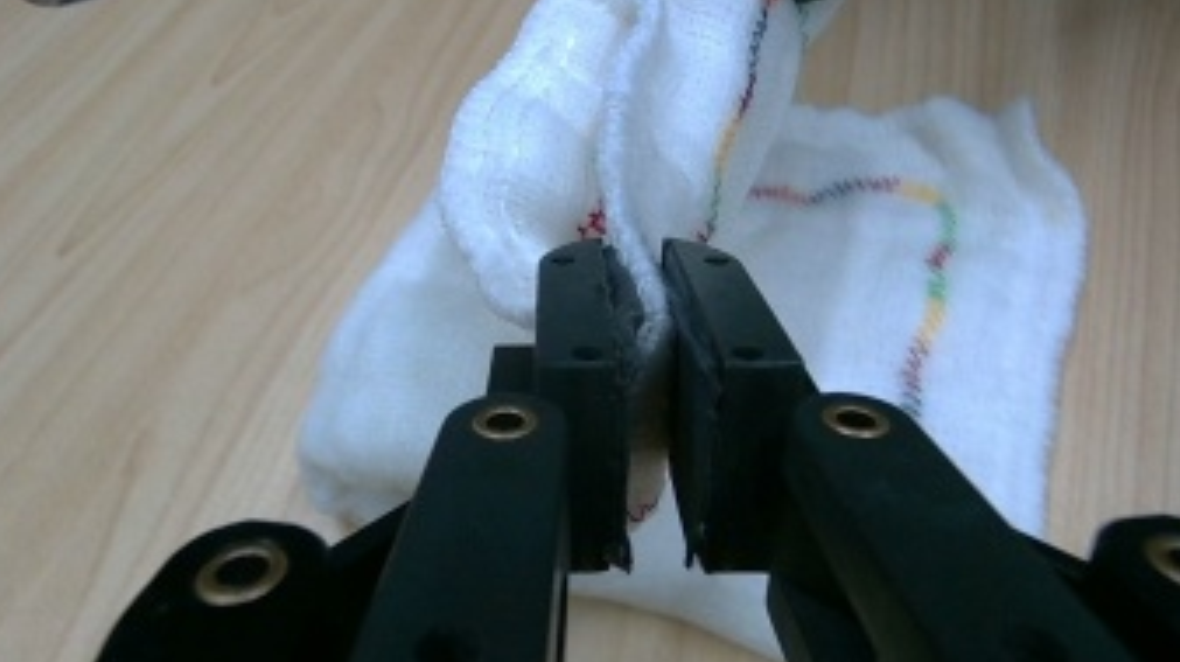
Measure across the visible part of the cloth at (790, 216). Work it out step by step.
True span ≈ 16.9 cm
Opposite edges: (417, 213), (1078, 220)
Span in the image = √((1078 − 417)² + (220 − 213)²) = 661 px
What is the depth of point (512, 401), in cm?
7.8
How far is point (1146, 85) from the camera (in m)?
0.22
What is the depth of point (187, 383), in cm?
19.1
